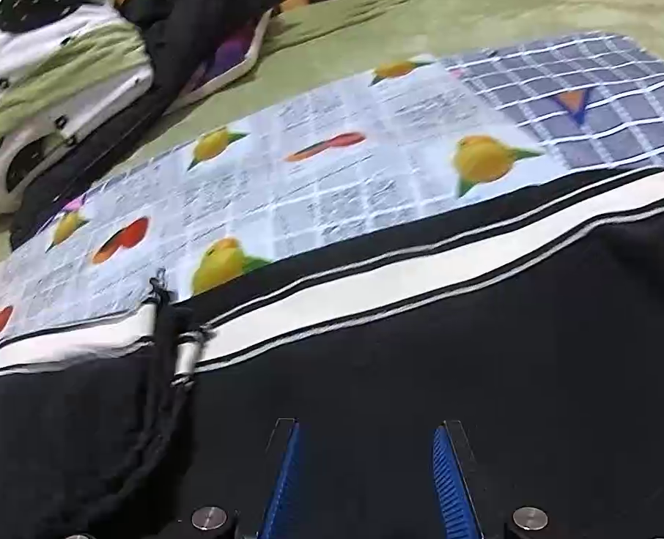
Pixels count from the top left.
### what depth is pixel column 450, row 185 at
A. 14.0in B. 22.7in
A.

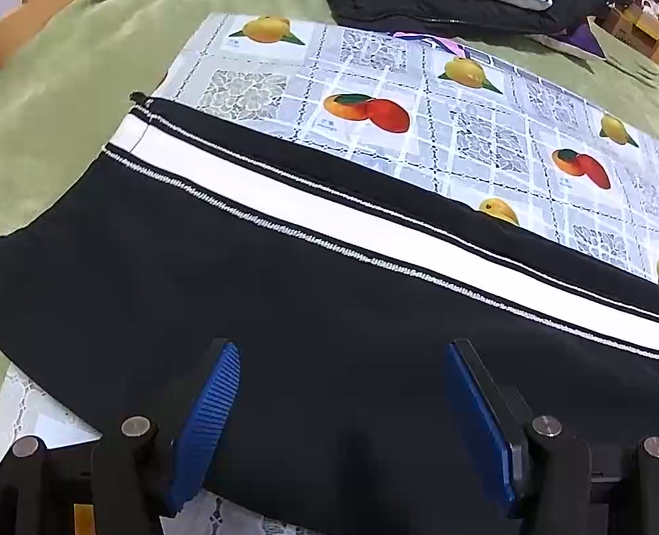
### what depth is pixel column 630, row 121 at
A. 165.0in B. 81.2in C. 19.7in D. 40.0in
C.

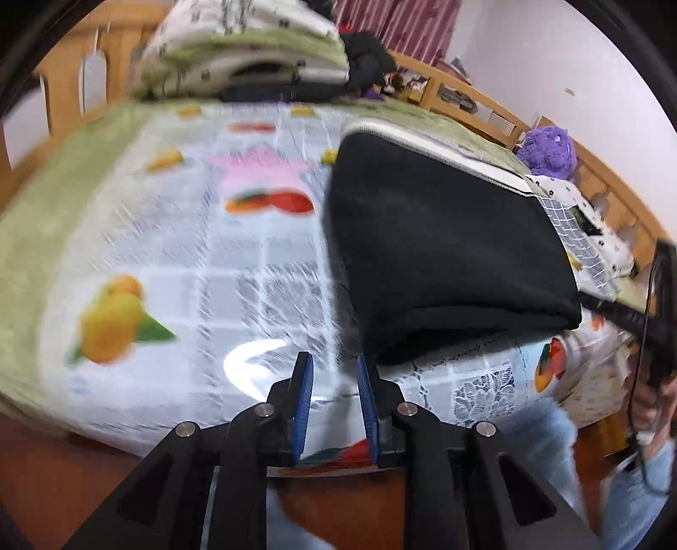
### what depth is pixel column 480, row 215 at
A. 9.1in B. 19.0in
A.

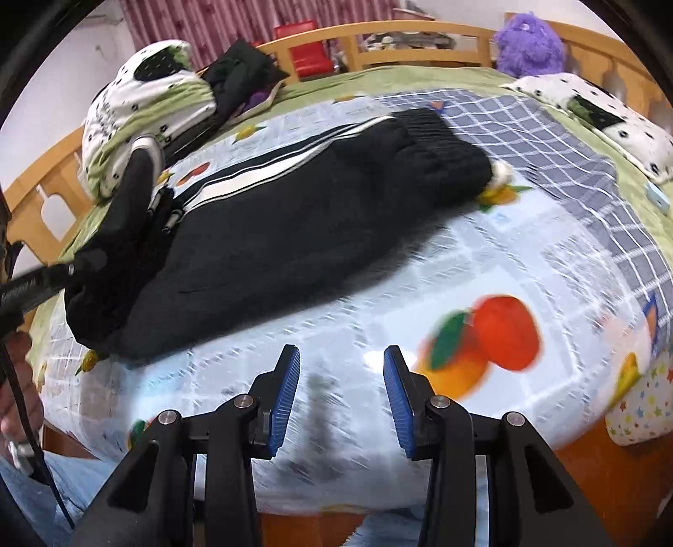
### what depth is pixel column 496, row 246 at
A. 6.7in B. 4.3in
A.

